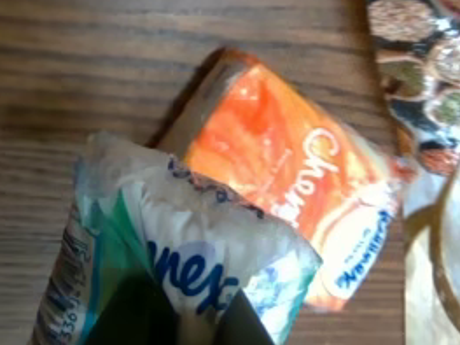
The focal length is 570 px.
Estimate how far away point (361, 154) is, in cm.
17.3
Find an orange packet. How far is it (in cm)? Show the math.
Location: (252, 135)
Opposite edges: (183, 110), (379, 252)
Size in the image = sqrt((379 - 183)**2 + (252 - 110)**2) = 242 px
Actual size ~ 7.5 cm
Distance = focal length * actual size / size in the image = 570 * 7.5 / 242 = 17.7 cm
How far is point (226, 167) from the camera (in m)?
0.162
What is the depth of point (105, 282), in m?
0.095
